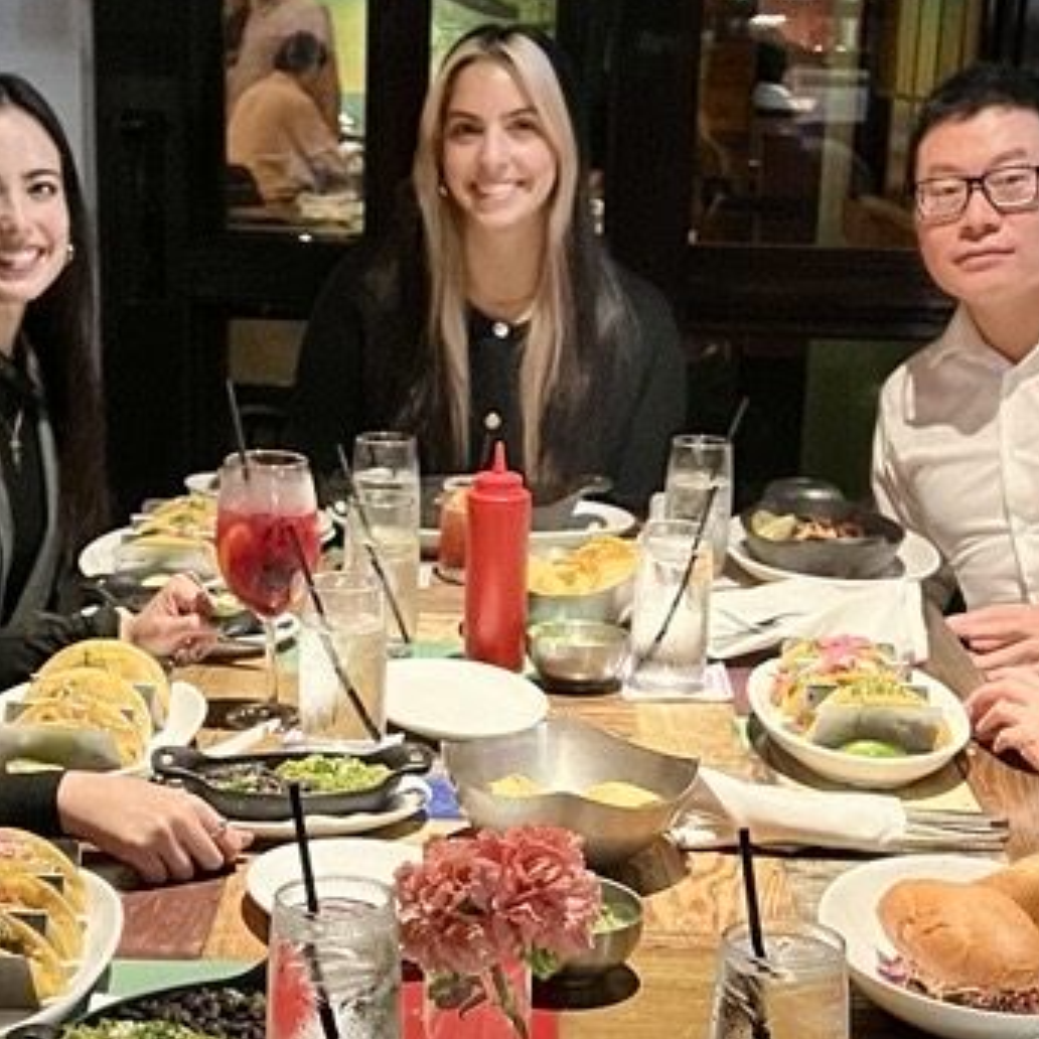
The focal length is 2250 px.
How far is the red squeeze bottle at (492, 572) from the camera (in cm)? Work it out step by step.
Opposite edges: (501, 444), (493, 665)
Physical size ≈ 22.1 cm
Size in the image = √((501 − 493)² + (665 − 444)²) = 221 px
Distance from the camera = focal length × physical size ÷ size in the image = 2250 × 22.1 ÷ 221 = 225.0 cm
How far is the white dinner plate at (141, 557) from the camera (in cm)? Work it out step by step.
Opposite edges: (79, 561), (215, 561)
Physical size ≈ 16.1 cm
Size in the image = 215 − 79 = 136 px
Distance from the camera = focal length × physical size ÷ size in the image = 2250 × 16.1 ÷ 136 = 266.4 cm
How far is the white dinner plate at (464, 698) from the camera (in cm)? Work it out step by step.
Opposite edges: (383, 697), (547, 702)
Physical size ≈ 15.5 cm
Size in the image = √((547 − 383)² + (702 − 697)²) = 164 px
Distance from the camera = focal length × physical size ÷ size in the image = 2250 × 15.5 ÷ 164 = 212.7 cm
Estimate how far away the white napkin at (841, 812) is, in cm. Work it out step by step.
Opposite edges: (687, 810), (996, 826)
Physical size ≈ 25.1 cm
Size in the image = √((996 − 687)² + (826 − 810)²) = 309 px
Distance from the camera = focal length × physical size ÷ size in the image = 2250 × 25.1 ÷ 309 = 182.8 cm
